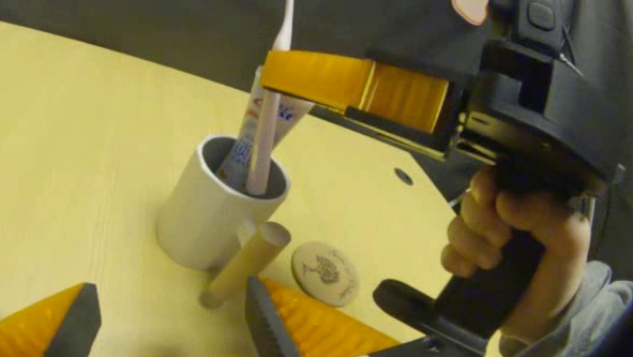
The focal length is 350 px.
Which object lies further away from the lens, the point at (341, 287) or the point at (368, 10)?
the point at (368, 10)
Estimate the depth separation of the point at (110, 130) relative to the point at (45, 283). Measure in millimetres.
158 millimeters
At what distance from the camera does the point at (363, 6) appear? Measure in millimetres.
565 millimeters
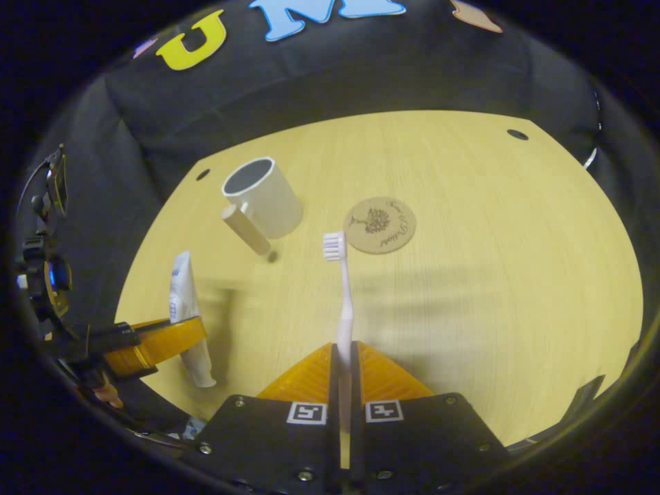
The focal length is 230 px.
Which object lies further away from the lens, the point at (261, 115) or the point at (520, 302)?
the point at (261, 115)
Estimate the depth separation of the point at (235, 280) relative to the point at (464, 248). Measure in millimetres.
68 millimeters
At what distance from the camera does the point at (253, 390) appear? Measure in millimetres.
187 millimeters
